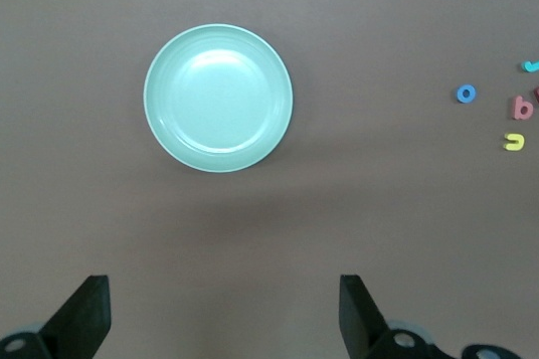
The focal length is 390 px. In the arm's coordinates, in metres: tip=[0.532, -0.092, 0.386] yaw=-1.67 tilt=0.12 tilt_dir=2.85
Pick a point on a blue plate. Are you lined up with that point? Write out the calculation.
Blue plate: pixel (217, 83)
Going straight down, the gripper lands at: (249, 124)
Gap right in the image ≈ -0.042 m
Gap up in the image ≈ 0.056 m
Image right, in the arm's axes = (cos(yaw), sin(yaw)) = (cos(-1.67), sin(-1.67)) = (-0.099, -0.995)
Image up, in the arm's axes = (-sin(yaw), cos(yaw)) = (0.995, -0.099)
Move = gap right * image right + gap up * image up = -0.042 * (-0.099, -0.995) + 0.056 * (0.995, -0.099) = (0.060, 0.036) m
Target = tip + move = (0.532, -0.092) + (0.060, 0.036) = (0.592, -0.056) m
Distance to move = sqrt(0.060^2 + 0.036^2) = 0.070 m
Lined up (within 0.02 m)? 0.070 >= 0.02, so no
